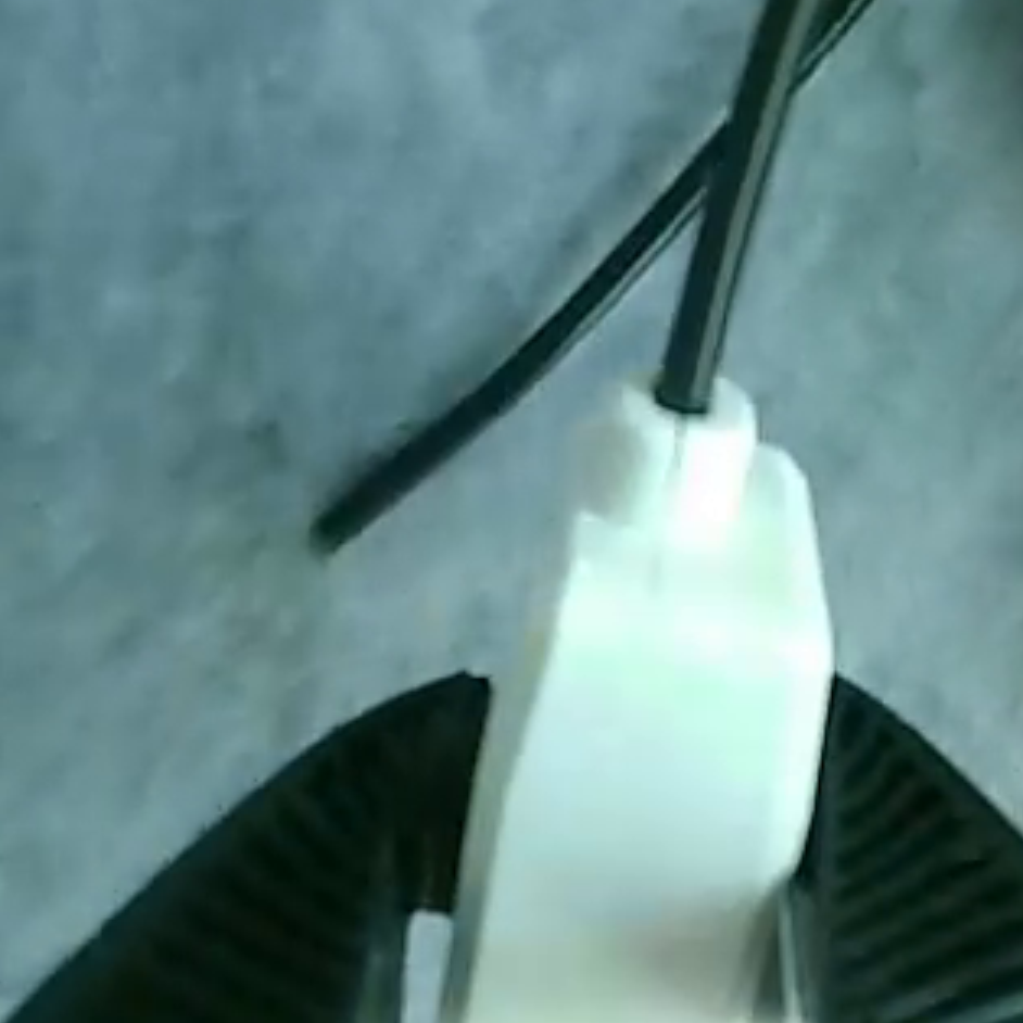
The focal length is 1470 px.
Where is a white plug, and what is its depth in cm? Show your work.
Location: (653, 812)
Edge pixels: (475, 773), (817, 793)
Apparent size = √((817 − 475)² + (793 − 773)²) = 343 px
Actual size ≈ 2.5 cm
Depth = focal length × actual size / apparent size = 1470 × 2.5 / 343 = 10.7 cm
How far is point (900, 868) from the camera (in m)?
0.099
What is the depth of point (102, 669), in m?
0.156
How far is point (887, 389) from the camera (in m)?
0.168
